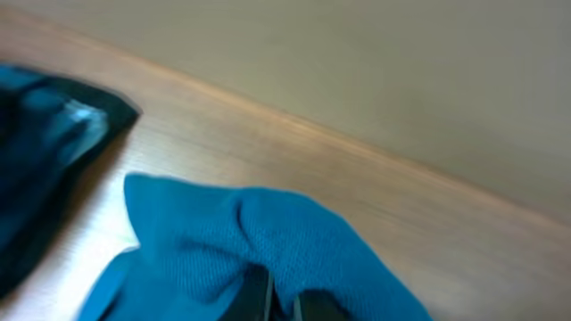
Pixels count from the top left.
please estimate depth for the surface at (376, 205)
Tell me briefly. The estimated depth of the surface at (376, 205) from the camera is 39.0cm.
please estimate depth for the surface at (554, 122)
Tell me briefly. Seen from the camera, the surface at (554, 122) lies at a depth of 28.5cm.
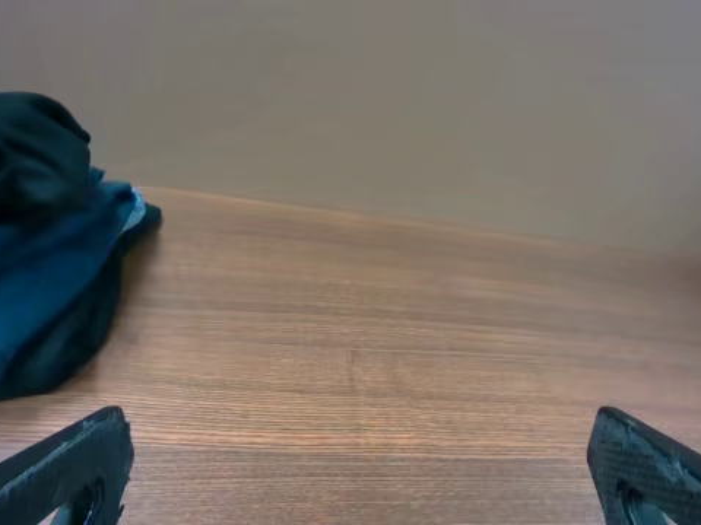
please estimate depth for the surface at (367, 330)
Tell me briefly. The estimated depth of the surface at (367, 330) from the camera is 41.8cm.
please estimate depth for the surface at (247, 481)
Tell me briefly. Seen from the camera, the surface at (247, 481) lies at a depth of 27.3cm.
